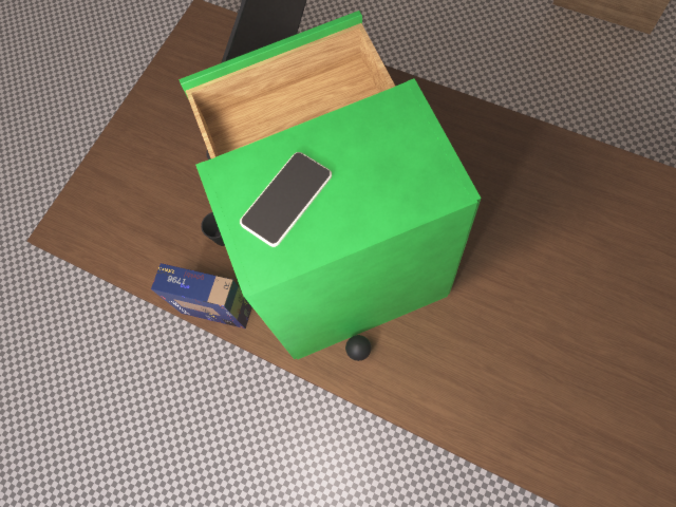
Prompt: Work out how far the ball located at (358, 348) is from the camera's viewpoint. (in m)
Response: Its depth is about 1.30 m.

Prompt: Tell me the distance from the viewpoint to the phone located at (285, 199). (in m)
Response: The depth is 0.93 m.

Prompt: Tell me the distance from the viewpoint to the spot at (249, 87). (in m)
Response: I'd estimate 1.11 m.

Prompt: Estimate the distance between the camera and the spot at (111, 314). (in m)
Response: That's 2.32 m.

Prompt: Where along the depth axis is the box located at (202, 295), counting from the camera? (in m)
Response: Somewhere near 1.22 m.

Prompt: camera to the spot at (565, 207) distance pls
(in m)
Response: Its depth is about 1.44 m.

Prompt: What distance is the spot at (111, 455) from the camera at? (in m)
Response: About 2.13 m from the camera.

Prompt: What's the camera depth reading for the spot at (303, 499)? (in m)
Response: 2.03 m.

